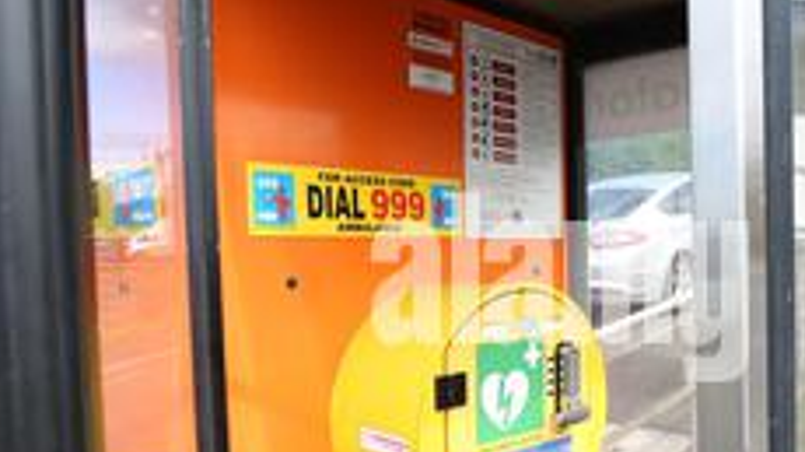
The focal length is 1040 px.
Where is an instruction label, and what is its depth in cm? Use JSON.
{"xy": [348, 204], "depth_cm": 175.0}
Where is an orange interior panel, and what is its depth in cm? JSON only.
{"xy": [285, 327], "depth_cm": 165.1}
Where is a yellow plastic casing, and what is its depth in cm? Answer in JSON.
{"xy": [488, 425], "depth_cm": 176.4}
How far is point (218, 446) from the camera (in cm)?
155.8
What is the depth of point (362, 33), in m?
1.754
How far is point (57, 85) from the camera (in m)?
0.723
